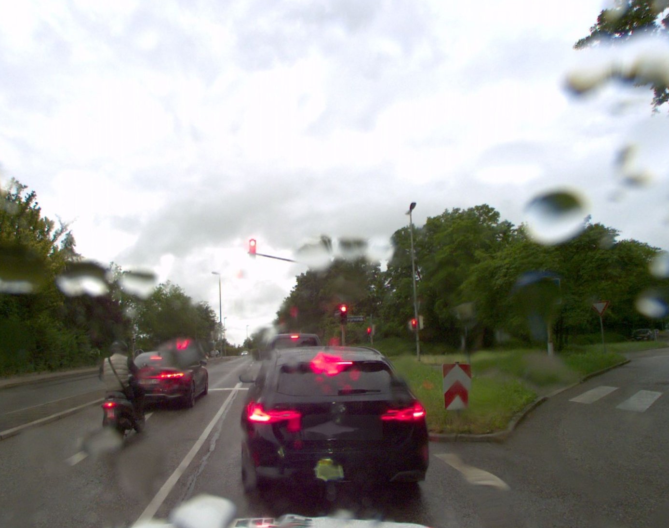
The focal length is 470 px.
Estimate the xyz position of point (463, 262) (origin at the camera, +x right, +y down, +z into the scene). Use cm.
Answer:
(1100, 14, 4389)

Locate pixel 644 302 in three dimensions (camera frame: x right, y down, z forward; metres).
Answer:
(40.12, 5.68, 68.44)

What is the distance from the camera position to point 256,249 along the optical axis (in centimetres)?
1949

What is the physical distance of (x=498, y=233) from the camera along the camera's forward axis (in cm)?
4435

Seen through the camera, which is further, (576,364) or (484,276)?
(484,276)

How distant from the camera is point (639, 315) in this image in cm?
7170

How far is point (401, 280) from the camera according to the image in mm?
52102

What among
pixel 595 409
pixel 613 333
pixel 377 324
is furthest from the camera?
pixel 613 333

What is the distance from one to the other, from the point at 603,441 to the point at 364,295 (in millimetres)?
50884

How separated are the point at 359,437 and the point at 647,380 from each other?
559 inches

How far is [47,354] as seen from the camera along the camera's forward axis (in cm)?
2798

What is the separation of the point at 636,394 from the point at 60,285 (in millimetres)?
28060

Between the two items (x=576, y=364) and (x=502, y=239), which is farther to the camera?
(x=502, y=239)

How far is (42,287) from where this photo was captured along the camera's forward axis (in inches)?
1033

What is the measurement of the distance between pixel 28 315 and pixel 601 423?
2920 cm

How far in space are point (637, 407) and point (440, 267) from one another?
36754 millimetres

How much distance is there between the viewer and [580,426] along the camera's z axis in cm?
815

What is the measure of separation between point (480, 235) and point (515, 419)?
126ft

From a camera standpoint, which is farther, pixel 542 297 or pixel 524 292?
pixel 524 292

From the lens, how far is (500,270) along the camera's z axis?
19649 millimetres

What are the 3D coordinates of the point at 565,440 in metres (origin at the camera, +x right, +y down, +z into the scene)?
(3.28, 2.55, 7.00)

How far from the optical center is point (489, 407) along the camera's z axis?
817 cm

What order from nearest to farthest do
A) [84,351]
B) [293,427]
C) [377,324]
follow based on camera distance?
[293,427] → [84,351] → [377,324]
